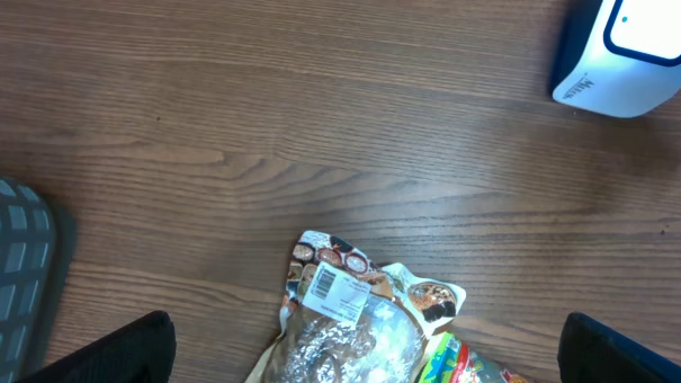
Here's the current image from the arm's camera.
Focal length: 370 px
**Question:** How far in front of the tool tip does the white barcode sticker sit along the gripper's pointing direction, ignoring sideways offset?
**Answer:** 16.9 cm along the approach axis.

**Question:** Measure the sideways offset of the white barcode sticker from the jaws.
**Answer:** Looks like 2.2 cm left.

**Question:** State the distance between the gripper fingertips and the snack pouch at (368, 314).
**Answer:** 21.6 cm, roughly.

